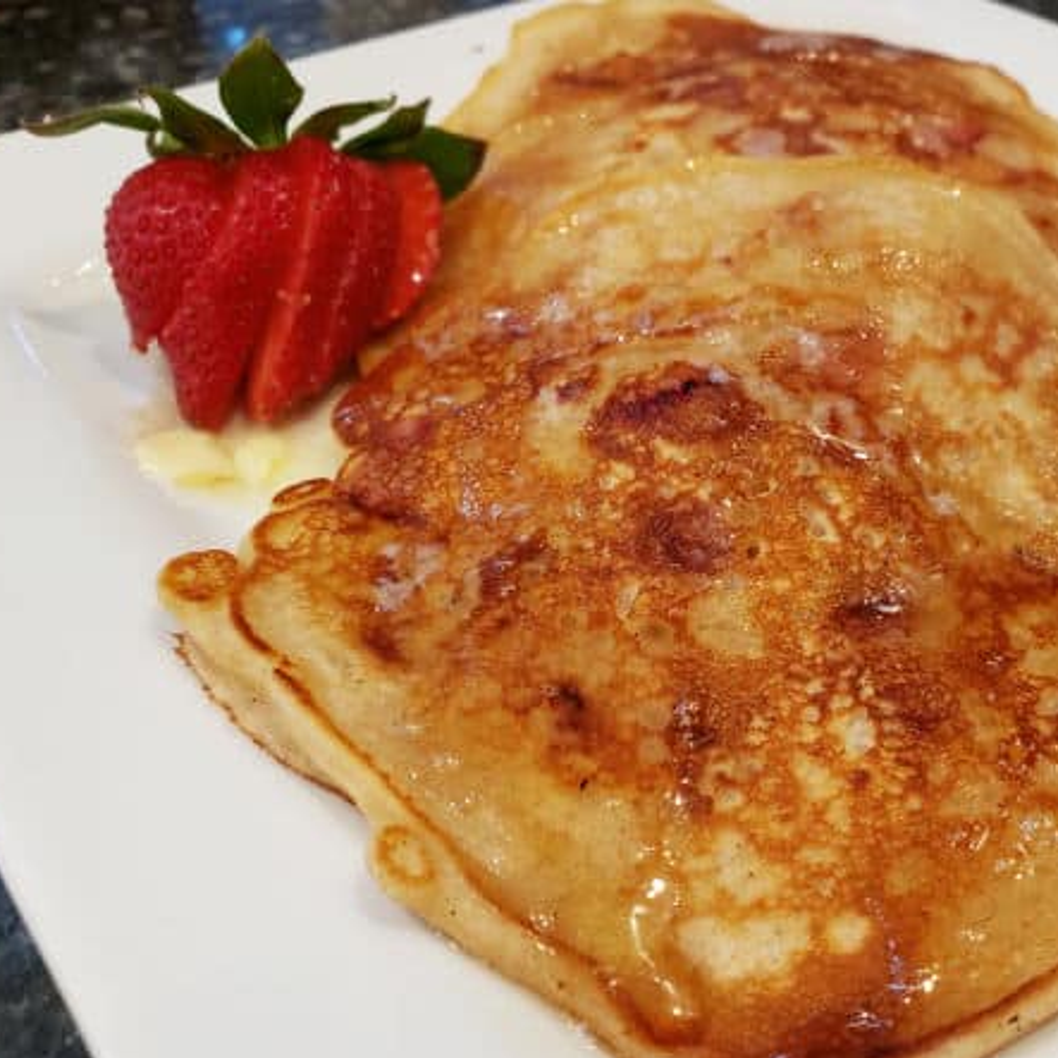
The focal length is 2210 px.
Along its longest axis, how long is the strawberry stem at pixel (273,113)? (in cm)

Probably 5.2 cm.

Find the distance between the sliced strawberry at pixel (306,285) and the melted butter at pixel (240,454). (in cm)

Approximately 2.1 cm.

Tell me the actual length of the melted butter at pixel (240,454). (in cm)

About 2.3 cm, I think.

